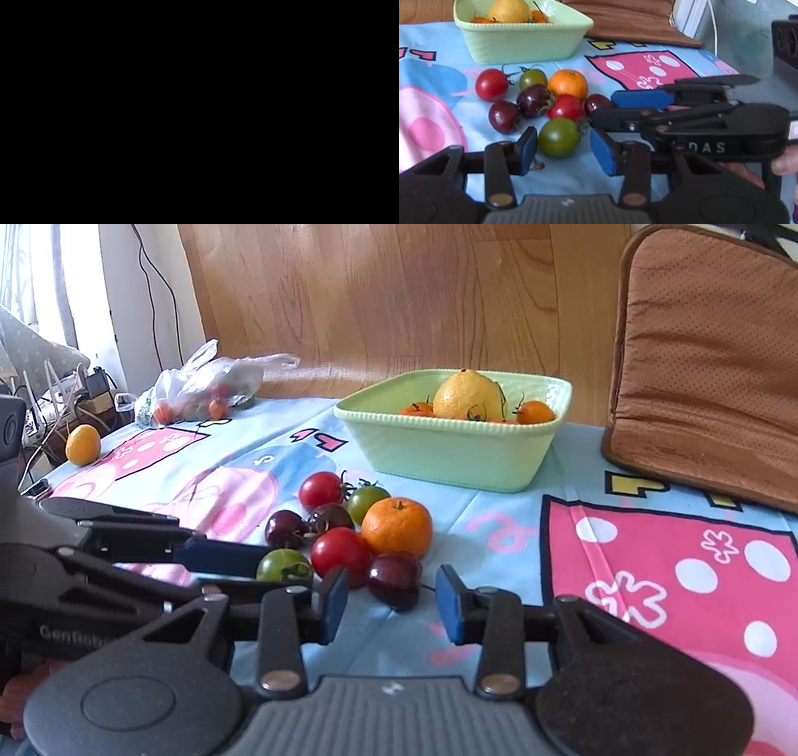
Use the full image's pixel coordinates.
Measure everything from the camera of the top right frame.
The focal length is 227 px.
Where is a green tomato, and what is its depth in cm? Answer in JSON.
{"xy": [558, 137], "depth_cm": 14.4}
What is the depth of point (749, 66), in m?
0.484
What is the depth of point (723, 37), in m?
0.551
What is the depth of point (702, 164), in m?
0.077
